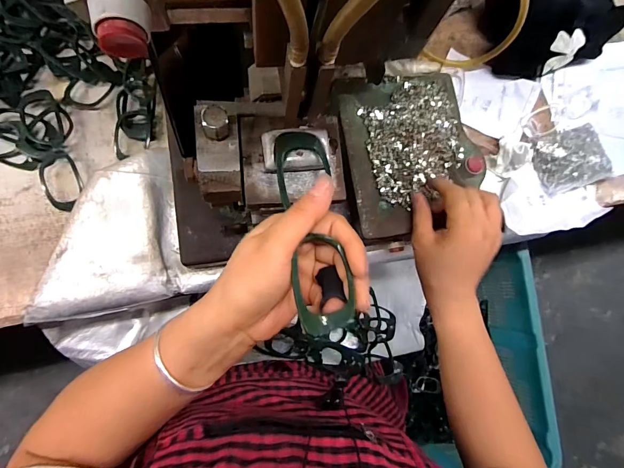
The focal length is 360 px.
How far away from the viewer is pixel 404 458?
0.301 m

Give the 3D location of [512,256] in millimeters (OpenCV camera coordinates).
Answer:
(712, 81, 1275)

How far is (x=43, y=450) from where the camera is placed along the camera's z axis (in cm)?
29.6

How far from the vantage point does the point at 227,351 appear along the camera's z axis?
0.262 meters

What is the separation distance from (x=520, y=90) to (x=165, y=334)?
0.653 metres

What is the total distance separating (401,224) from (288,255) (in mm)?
222

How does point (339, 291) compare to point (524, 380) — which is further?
point (524, 380)

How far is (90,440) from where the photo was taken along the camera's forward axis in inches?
11.20

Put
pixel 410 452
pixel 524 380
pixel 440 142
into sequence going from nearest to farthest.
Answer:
pixel 410 452, pixel 440 142, pixel 524 380

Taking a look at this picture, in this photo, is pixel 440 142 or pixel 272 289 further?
pixel 440 142

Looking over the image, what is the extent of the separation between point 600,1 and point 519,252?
0.799 meters

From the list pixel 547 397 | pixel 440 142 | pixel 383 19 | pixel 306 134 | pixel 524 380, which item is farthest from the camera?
pixel 524 380

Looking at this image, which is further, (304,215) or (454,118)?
(454,118)

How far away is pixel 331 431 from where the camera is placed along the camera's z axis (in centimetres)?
30.3

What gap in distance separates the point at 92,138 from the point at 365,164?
0.365 m

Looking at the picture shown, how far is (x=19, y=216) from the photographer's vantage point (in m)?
0.454

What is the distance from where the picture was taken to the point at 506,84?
60.6 centimetres

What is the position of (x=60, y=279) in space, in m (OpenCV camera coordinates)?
(-0.299, 0.054, 0.427)

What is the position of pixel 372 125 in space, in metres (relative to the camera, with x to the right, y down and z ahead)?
(0.076, -0.138, 0.456)

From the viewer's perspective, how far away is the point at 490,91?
0.599m

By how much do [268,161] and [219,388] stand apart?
0.264 metres

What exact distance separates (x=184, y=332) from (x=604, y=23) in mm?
881

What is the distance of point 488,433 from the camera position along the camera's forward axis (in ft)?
1.221
